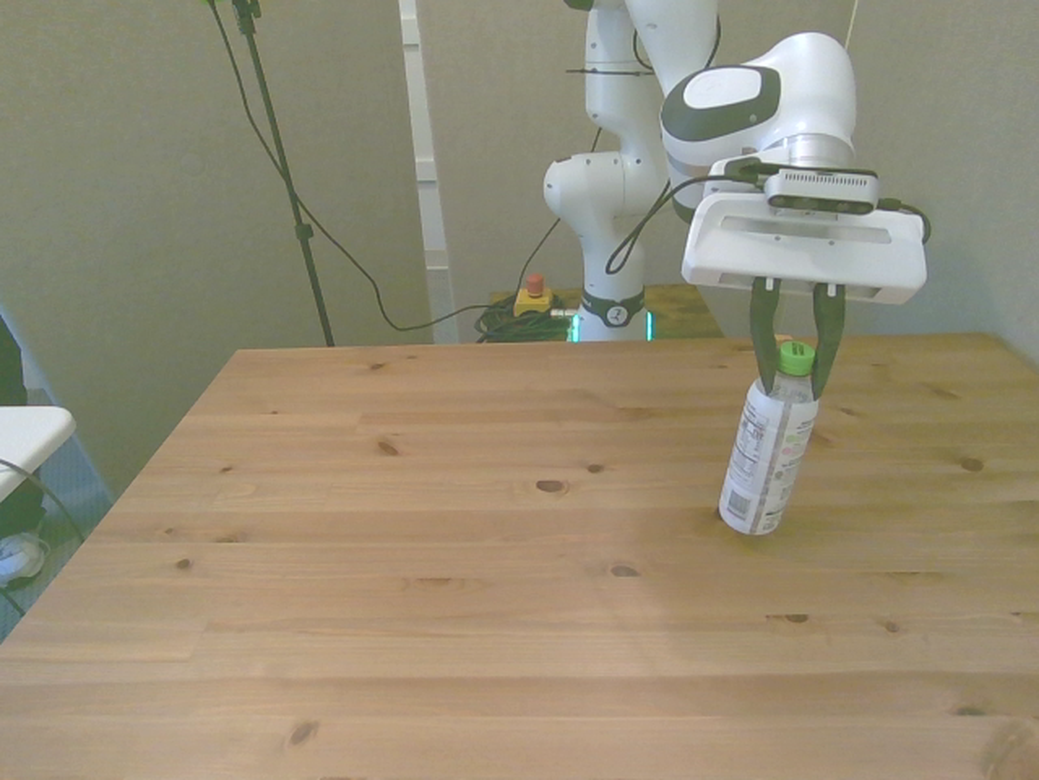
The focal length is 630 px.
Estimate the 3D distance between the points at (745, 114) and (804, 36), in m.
0.11
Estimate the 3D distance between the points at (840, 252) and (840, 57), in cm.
18.7
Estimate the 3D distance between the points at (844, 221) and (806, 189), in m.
0.04
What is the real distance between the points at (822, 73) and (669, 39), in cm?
21.7
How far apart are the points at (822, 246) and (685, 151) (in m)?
0.16
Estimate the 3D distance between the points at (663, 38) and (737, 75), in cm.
18.4
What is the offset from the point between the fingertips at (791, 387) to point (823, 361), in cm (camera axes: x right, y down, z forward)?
2.3, -2.1, -0.8
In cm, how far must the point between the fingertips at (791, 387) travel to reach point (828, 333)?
5.4
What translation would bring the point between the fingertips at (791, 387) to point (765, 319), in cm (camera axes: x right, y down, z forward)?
-1.8, -5.8, 1.0
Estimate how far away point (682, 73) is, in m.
0.73
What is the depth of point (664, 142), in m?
0.62
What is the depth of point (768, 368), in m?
0.52
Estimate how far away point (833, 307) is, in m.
0.53
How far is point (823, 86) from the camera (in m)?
0.56
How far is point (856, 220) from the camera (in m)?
0.54
